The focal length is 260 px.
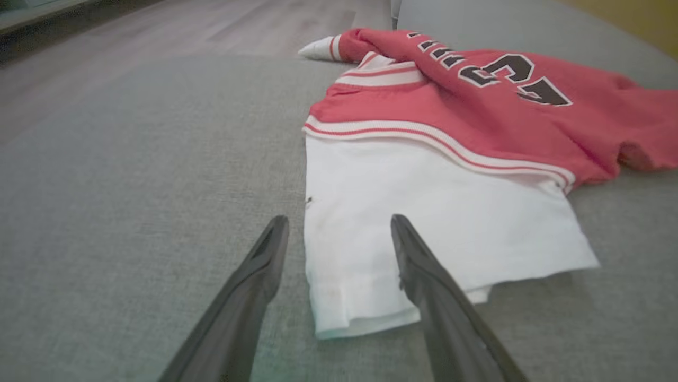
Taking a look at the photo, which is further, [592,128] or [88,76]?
[88,76]

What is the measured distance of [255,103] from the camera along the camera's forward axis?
21.1 cm

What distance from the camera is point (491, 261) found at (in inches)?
4.30

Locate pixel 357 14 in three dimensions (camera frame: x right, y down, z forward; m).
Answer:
(0.137, -1.347, 1.830)

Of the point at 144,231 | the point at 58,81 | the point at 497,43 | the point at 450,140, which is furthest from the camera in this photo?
the point at 58,81

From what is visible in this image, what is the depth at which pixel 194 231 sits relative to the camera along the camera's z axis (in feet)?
0.412

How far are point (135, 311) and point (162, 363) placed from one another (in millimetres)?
26

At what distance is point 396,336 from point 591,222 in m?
0.127

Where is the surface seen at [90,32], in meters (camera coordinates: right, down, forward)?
(-1.403, -0.960, 1.374)

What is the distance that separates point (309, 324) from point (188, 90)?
23.0cm

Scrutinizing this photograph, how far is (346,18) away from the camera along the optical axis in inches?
68.47

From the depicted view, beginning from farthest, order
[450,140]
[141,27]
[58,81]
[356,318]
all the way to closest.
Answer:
[141,27]
[58,81]
[450,140]
[356,318]

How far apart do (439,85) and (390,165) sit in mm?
100

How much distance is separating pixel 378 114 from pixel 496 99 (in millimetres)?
75

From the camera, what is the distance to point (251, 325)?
6.8 centimetres

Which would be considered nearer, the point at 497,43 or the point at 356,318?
the point at 356,318

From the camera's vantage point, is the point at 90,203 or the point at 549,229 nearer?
the point at 549,229

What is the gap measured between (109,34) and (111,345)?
78.08 inches

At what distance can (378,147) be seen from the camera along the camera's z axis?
160 millimetres

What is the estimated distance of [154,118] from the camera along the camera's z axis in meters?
0.194

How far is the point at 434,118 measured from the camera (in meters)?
0.173

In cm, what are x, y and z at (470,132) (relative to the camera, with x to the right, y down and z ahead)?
(8.5, -4.5, 16.5)

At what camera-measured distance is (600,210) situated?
141 mm
